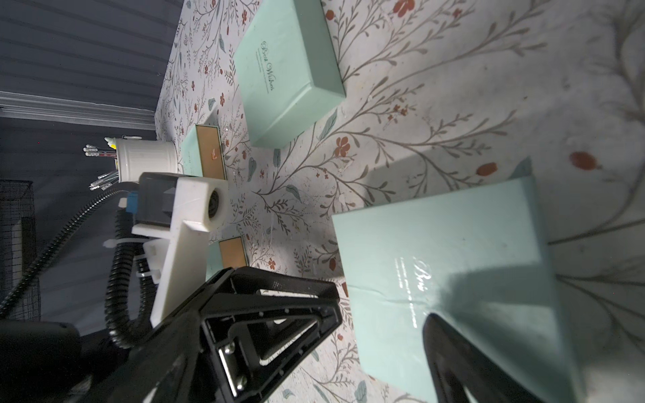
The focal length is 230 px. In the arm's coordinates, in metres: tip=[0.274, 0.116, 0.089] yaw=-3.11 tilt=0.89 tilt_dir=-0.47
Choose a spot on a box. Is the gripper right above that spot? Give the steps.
Box: at (290, 81)
Where the gripper would land: (374, 290)
Gap right in the picture ~ -0.072 m
Gap up in the picture ~ 0.123 m
Picture right, in the arm's axes = (cos(yaw), sin(yaw)) = (cos(-3.11), sin(-3.11)) = (-1.000, -0.032)
Picture up, in the arm's axes = (-sin(yaw), cos(yaw)) = (0.032, -1.000)
Move = gap right * picture right + gap up * picture up = -0.072 * (-1.000, -0.032) + 0.123 * (0.032, -1.000) = (0.076, -0.121) m
Goal = tip + move = (0.274, 0.116) + (0.076, -0.121) = (0.350, -0.005) m
Length of the move = sqrt(0.076**2 + (-0.121)**2) = 0.143 m
Lined up (within 0.02 m)? 0.143 >= 0.02, so no
